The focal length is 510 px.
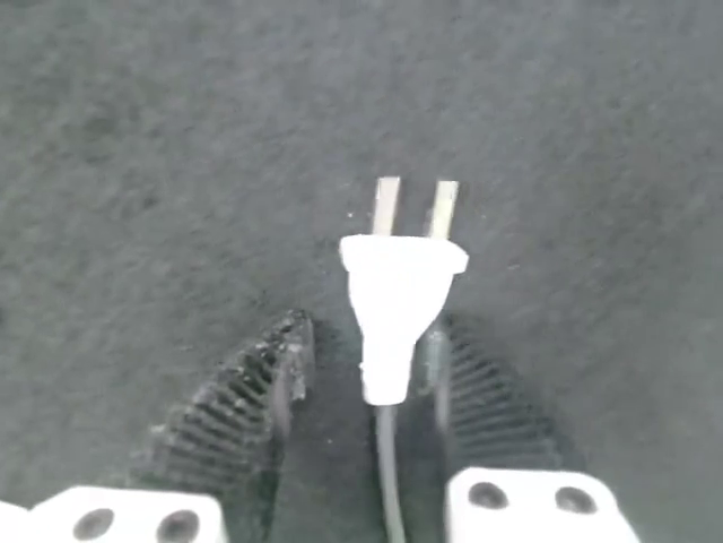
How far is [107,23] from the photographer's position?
9.8cm

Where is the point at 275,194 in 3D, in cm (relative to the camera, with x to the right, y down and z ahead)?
(-1.7, -1.5, 10.9)

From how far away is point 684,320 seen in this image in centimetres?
13.2

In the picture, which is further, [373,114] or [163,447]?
[373,114]

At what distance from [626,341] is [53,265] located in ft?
0.441

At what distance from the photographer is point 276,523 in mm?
127

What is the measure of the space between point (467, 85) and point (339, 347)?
65mm

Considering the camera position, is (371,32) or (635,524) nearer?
(371,32)

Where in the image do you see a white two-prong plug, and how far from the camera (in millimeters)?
[401, 284], 111 millimeters

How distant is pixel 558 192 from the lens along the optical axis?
0.119m

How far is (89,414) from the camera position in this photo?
11.4 centimetres

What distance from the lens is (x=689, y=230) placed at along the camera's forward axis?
0.126 meters

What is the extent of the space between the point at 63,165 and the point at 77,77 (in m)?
0.017

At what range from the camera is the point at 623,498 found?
141 mm

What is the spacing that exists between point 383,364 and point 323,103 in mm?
58

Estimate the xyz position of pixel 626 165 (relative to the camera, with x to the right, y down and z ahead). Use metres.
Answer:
(0.063, -0.023, 0.120)

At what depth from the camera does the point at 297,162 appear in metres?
0.109

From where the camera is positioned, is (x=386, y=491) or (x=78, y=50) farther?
(x=386, y=491)
